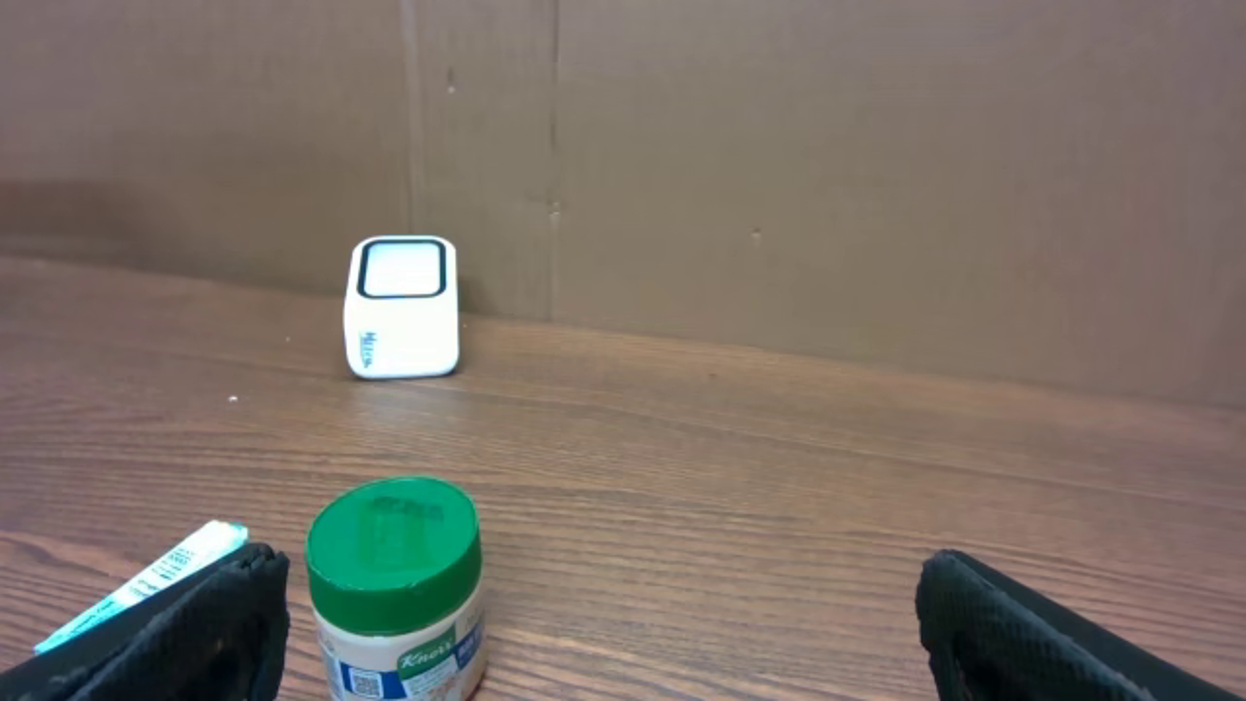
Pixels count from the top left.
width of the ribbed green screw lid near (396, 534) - 6.2 cm
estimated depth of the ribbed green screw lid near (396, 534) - 24.7 cm
